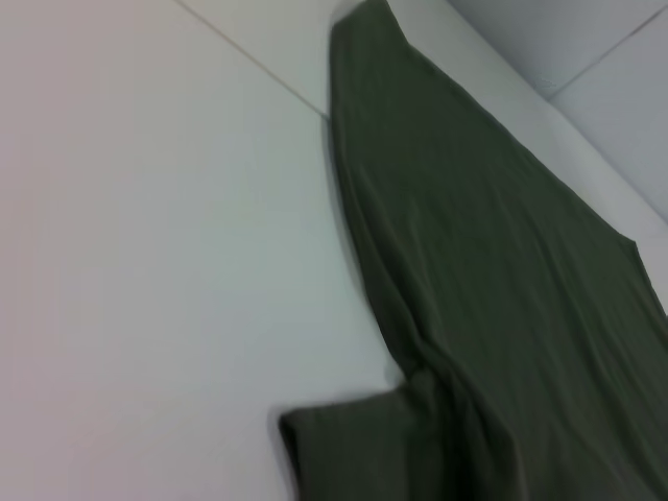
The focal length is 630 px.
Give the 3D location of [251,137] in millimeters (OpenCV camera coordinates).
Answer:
(-37, -58, 314)

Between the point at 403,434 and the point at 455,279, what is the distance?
0.473ft

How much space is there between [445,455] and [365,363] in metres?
0.05

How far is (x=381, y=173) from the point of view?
1.288 feet

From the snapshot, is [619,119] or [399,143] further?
[619,119]

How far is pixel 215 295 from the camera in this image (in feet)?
0.76

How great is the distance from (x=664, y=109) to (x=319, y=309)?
98.4 cm

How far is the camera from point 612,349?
517 mm

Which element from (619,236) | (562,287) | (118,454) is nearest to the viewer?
(118,454)

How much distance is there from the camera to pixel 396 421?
0.854 ft

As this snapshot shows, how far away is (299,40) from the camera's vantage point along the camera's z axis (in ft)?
1.42

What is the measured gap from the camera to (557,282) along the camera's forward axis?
519 mm

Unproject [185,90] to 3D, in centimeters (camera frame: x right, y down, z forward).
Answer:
(-6.6, -7.7, 29.7)

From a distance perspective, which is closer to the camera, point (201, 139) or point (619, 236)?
point (201, 139)

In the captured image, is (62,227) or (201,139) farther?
(201,139)

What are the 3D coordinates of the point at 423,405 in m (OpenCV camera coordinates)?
(0.041, 0.065, 0.273)

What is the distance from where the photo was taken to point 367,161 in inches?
15.35

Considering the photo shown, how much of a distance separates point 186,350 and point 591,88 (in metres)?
0.98

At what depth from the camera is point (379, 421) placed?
25.4 centimetres

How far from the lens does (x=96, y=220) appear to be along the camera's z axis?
211mm

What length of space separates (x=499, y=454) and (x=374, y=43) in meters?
0.36

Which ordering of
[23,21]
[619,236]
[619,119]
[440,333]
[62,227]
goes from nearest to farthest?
[62,227]
[23,21]
[440,333]
[619,236]
[619,119]

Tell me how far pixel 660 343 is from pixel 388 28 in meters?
0.40
